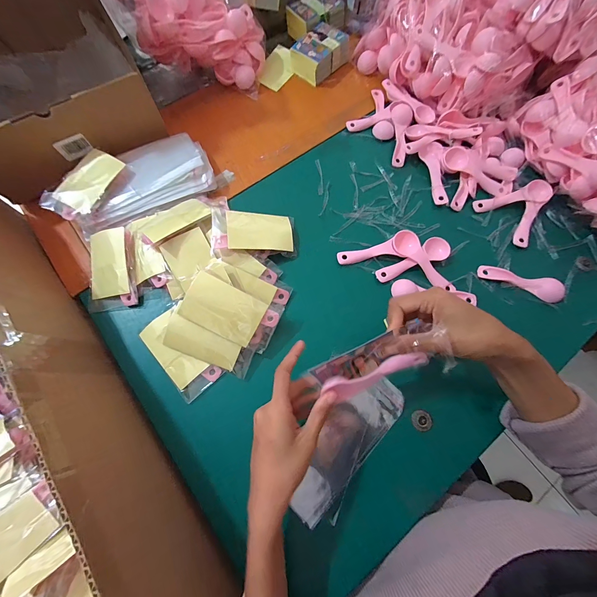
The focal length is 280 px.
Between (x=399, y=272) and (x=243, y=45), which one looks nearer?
(x=399, y=272)

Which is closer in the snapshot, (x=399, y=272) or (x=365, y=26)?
(x=399, y=272)

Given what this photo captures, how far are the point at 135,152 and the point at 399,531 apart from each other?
0.59 metres

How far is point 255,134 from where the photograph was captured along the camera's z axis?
464 millimetres

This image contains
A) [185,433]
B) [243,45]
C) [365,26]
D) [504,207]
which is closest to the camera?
[185,433]

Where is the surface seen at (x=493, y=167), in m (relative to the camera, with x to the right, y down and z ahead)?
(0.308, -0.207, 0.434)

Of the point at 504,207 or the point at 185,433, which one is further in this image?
the point at 504,207

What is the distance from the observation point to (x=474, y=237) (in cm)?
40.7

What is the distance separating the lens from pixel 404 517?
30.7 cm

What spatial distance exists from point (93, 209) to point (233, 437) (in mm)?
356

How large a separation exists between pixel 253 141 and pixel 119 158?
203 millimetres

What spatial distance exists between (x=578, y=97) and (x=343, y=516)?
2.066ft

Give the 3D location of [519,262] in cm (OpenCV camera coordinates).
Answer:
(31.8, -5.3, 39.6)

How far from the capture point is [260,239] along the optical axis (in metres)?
0.38

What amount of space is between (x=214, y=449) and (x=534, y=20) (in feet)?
2.35

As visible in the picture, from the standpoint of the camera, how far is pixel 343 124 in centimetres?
46.8

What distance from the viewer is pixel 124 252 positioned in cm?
37.3

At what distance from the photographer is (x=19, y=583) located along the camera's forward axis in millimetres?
301

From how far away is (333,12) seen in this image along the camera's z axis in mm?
502

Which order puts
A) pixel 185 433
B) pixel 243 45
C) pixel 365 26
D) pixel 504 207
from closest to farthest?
pixel 185 433
pixel 504 207
pixel 243 45
pixel 365 26

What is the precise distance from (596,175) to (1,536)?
869mm

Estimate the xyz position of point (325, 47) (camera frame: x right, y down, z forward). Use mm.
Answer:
(47, -433, 475)

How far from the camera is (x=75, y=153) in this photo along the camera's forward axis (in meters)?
0.40
